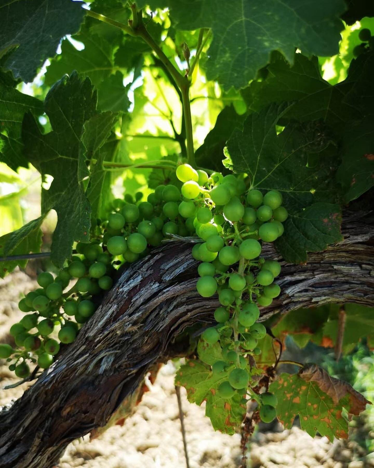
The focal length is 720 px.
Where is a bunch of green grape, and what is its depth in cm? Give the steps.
Location: (234, 269)
Endpoints: (225, 175), (264, 421)
Apparent span = √((264 - 225)² + (421 - 175)²) = 249 px
Actual span ≈ 15.8 cm
Distance = focal length × actual span / apparent span = 720 × 15.8 / 249 = 45.7 cm
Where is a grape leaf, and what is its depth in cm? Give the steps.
Location: (63, 160)
Endpoints: (63, 77), (63, 263)
Apparent span = 263 - 77 = 186 px
Actual span ≈ 13.1 cm
Distance = focal length × actual span / apparent span = 720 × 13.1 / 186 = 50.7 cm
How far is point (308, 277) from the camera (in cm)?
49.7
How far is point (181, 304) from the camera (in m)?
0.503
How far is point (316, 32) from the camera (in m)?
0.405
